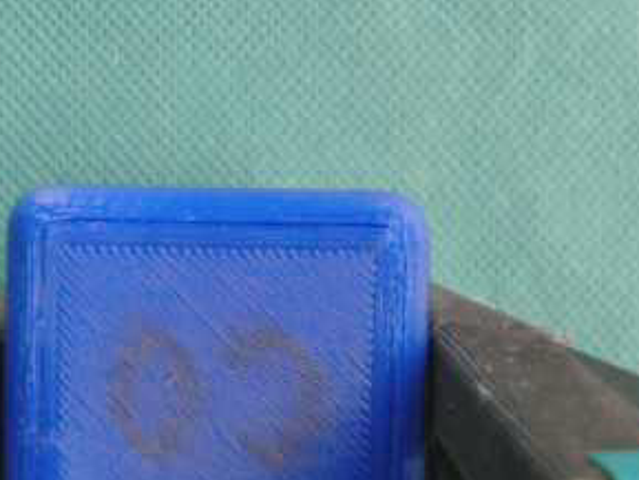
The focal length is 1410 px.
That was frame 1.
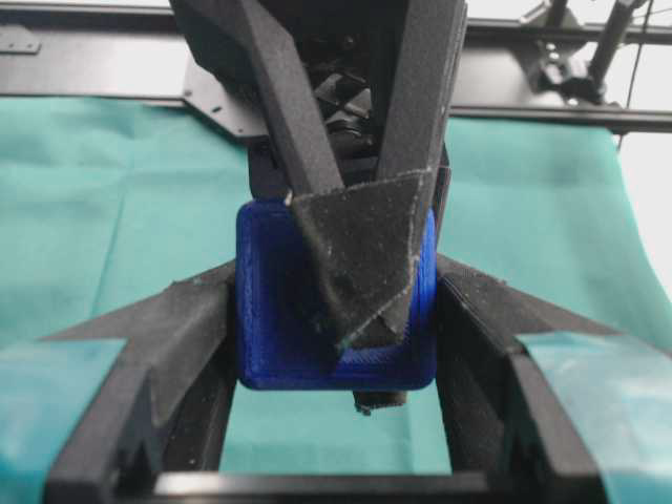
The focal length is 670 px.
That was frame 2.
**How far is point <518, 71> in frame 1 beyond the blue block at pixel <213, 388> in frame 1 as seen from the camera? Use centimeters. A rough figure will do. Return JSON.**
{"result_cm": 6}

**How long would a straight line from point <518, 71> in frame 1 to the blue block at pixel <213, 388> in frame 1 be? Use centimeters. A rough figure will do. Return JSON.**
{"result_cm": 8}

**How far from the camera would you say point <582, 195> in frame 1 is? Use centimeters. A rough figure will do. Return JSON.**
{"result_cm": 19}

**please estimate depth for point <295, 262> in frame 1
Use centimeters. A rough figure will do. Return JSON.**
{"result_cm": 13}

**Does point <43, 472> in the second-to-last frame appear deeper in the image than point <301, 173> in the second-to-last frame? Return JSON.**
{"result": false}

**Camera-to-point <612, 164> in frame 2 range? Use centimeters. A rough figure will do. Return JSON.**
{"result_cm": 66}

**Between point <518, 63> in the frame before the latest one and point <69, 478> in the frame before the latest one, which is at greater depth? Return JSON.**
{"result": "point <518, 63> in the frame before the latest one"}

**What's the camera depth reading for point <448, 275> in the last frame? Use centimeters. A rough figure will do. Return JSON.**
{"result_cm": 14}

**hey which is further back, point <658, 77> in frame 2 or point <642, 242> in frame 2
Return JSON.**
{"result": "point <658, 77> in frame 2"}

